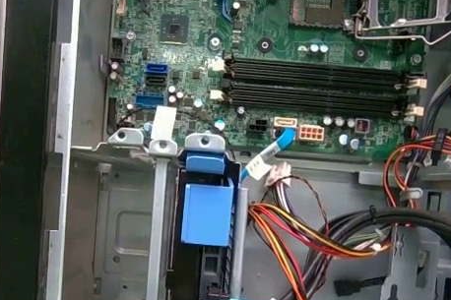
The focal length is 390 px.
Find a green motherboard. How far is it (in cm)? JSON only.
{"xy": [196, 16], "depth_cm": 30.3}
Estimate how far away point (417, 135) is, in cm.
29.4
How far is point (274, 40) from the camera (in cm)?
30.3
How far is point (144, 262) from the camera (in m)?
0.327
